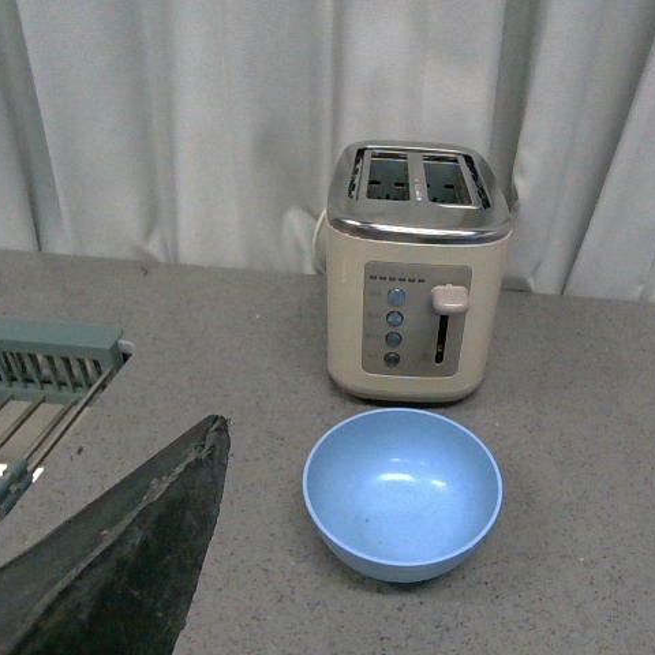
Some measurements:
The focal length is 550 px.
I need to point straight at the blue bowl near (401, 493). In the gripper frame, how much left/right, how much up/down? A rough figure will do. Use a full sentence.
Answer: Move the gripper 1 cm to the left and 25 cm down.
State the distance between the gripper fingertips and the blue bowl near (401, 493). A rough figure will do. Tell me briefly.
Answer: The gap is 34 cm.
